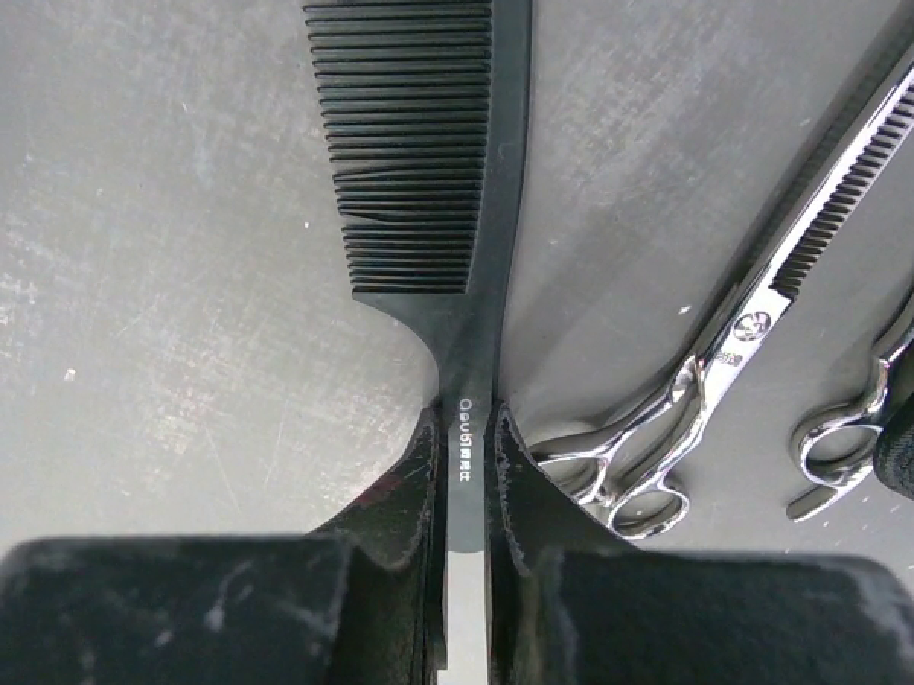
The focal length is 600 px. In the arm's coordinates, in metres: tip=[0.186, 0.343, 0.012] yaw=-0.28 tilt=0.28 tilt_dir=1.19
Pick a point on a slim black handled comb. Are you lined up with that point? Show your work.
Slim black handled comb: pixel (421, 49)
Spot straight below the gripper: (472, 414)
Gap right in the picture ≈ -0.009 m
Gap up in the picture ≈ 0.084 m
Picture right, in the arm's axes = (cos(yaw), sin(yaw)) = (cos(-0.28), sin(-0.28)) = (0.961, -0.276)
Picture up, in the arm's axes = (-sin(yaw), cos(yaw)) = (0.276, 0.961)
Move = gap right * picture right + gap up * picture up = -0.009 * (0.961, -0.276) + 0.084 * (0.276, 0.961) = (0.015, 0.083) m
New position = tip + move = (0.186, 0.343) + (0.015, 0.083) = (0.201, 0.426) m
Length of the move = sqrt(0.015^2 + 0.083^2) = 0.084 m
Lined up (within 0.02 m)? 0.084 >= 0.02, so no
